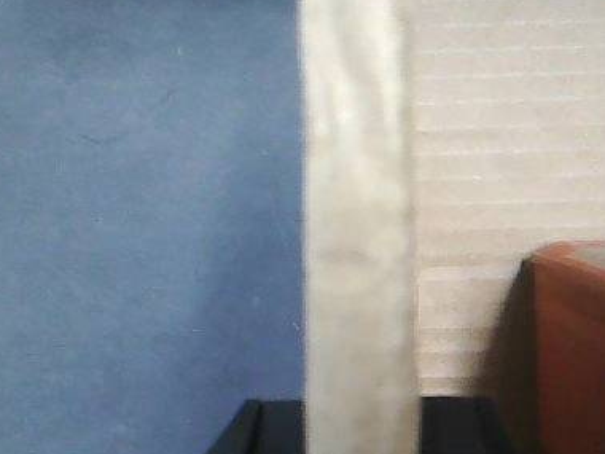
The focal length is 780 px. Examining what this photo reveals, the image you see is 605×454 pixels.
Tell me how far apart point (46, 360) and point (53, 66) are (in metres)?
0.342

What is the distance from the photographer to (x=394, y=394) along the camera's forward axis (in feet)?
0.243

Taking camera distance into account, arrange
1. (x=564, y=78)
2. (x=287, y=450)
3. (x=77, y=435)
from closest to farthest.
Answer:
1. (x=287, y=450)
2. (x=564, y=78)
3. (x=77, y=435)

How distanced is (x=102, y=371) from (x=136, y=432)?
0.176 feet

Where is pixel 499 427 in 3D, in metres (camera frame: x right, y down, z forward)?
(0.024, 0.025, 0.096)

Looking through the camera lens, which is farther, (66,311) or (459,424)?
(66,311)

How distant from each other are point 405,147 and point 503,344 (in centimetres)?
18.0

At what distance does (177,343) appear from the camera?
56.1cm

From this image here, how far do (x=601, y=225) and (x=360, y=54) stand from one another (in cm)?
18.8

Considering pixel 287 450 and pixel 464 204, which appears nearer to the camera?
pixel 287 450

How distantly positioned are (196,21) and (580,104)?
0.629 m

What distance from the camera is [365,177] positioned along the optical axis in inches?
2.89

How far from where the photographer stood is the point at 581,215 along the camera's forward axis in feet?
0.800

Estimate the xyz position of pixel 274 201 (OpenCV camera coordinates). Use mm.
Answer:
(-23, -21, 656)

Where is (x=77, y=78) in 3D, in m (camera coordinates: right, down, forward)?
(-0.214, -0.141, 0.767)

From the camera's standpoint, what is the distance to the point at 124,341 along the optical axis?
0.562 meters

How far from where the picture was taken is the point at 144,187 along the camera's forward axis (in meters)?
0.672

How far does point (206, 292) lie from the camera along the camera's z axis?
592 mm

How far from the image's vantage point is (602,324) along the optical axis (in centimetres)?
12.0

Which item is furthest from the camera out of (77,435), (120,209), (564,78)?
(120,209)

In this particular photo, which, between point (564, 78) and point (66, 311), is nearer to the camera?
point (564, 78)

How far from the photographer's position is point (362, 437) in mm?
73

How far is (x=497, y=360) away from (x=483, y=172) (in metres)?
0.059
